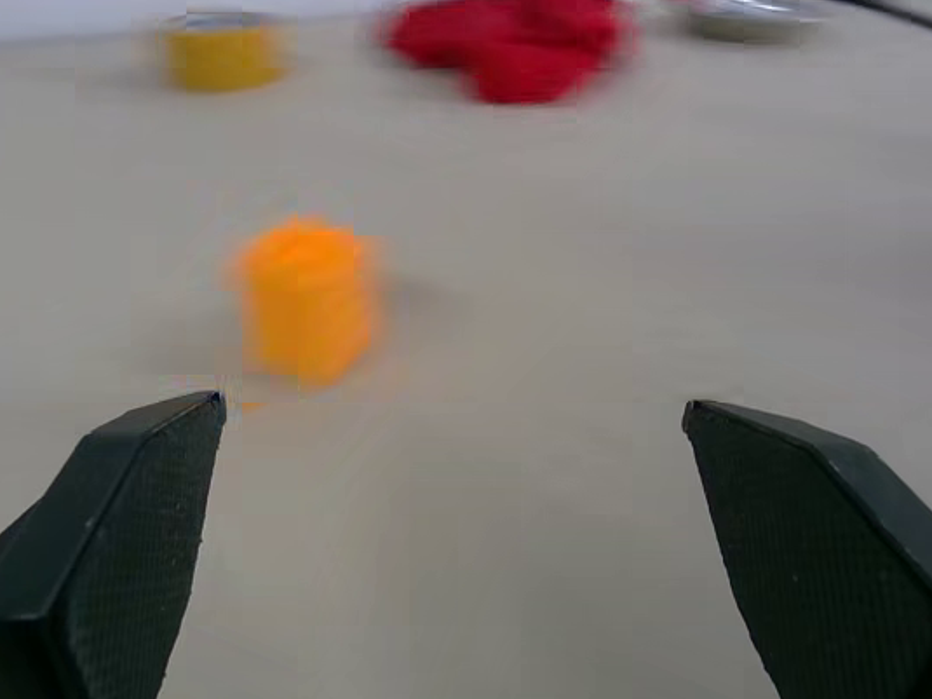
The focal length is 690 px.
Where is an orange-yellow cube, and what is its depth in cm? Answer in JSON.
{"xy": [307, 271], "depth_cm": 20.1}
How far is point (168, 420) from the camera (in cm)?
8.2
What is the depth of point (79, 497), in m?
0.066
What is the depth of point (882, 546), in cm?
6.3
